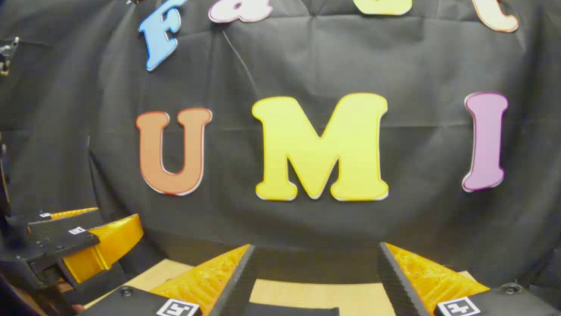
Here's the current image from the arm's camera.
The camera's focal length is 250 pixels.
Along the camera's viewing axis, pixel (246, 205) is 64.4 centimetres out.
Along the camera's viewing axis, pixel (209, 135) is 66.8 centimetres out.
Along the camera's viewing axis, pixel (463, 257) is 51.6 centimetres out.
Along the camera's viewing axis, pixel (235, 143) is 64.9 centimetres out.
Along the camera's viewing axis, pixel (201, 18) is 67.0 centimetres out.
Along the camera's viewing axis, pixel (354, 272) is 61.0 centimetres out.
